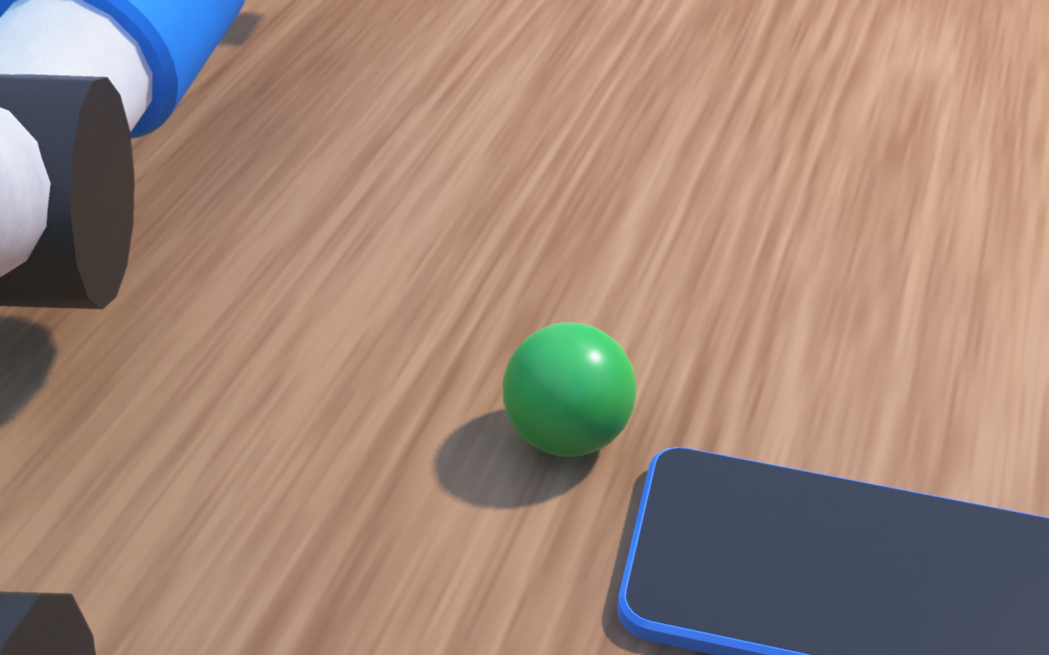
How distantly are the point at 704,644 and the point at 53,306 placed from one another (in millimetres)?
227

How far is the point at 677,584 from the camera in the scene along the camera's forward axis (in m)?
0.40

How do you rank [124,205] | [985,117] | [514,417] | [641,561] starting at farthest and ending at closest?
[985,117] > [124,205] > [514,417] > [641,561]

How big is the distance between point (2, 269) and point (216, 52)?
0.946 ft

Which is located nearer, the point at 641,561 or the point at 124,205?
the point at 641,561

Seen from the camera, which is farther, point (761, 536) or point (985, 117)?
point (985, 117)

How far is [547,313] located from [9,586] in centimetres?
20.5

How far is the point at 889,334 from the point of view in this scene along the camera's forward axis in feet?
1.67

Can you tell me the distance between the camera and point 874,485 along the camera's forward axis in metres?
0.44

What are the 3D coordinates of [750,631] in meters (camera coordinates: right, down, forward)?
(0.063, 0.085, 0.392)

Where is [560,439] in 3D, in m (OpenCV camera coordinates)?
(0.011, 0.035, 0.431)

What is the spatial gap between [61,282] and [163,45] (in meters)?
0.10

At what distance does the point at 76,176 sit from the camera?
1.352 feet

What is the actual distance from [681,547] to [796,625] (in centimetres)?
4.1

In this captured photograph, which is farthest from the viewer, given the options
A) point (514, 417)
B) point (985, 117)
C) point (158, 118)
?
point (985, 117)

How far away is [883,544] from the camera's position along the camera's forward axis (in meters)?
0.42

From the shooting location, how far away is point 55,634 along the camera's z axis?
21.8cm

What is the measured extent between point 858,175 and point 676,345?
142mm

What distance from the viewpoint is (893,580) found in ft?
1.34

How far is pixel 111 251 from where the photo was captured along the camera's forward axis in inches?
17.83

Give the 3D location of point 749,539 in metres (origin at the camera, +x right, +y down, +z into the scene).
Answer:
(0.067, 0.064, 0.418)

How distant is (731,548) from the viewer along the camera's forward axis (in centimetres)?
41.5
